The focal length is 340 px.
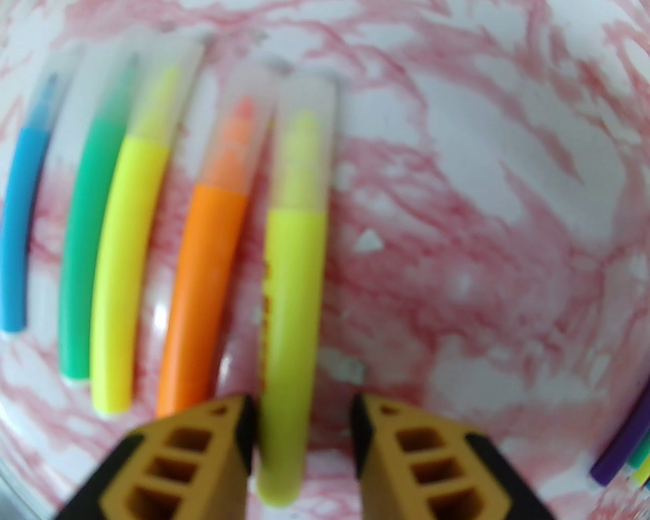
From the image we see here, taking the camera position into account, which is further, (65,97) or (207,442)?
(65,97)

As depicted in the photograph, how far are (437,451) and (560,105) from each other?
0.360 feet

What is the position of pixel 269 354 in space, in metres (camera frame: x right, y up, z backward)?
(-0.009, -0.027, -0.082)

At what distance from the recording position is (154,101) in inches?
3.53

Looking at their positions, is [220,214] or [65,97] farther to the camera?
[65,97]

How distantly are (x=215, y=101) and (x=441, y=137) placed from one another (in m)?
0.069

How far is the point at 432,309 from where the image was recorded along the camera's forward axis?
0.089 meters

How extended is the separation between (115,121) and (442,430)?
12.8cm

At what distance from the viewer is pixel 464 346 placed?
88mm

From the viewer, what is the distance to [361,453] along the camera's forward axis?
7.6 cm

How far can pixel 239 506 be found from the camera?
6.8 centimetres

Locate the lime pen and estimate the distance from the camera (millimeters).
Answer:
(295, 285), 81 millimeters

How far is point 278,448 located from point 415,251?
0.067 meters

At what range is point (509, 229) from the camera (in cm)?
8.5

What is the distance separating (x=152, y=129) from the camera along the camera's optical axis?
0.291ft

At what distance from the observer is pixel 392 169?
89mm

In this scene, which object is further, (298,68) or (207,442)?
(298,68)

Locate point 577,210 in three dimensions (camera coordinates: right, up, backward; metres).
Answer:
(0.088, 0.011, -0.080)
